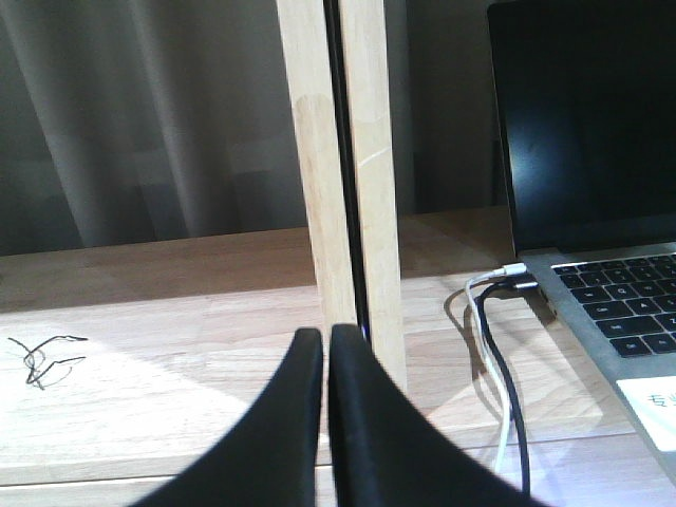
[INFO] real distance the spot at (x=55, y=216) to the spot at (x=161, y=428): 45.0 centimeters
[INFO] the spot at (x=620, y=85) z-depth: 44.0 centimeters
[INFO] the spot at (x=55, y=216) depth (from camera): 68.0 centimeters
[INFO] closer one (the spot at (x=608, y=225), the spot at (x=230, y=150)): the spot at (x=608, y=225)
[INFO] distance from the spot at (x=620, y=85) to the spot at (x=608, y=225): 11.8 centimeters
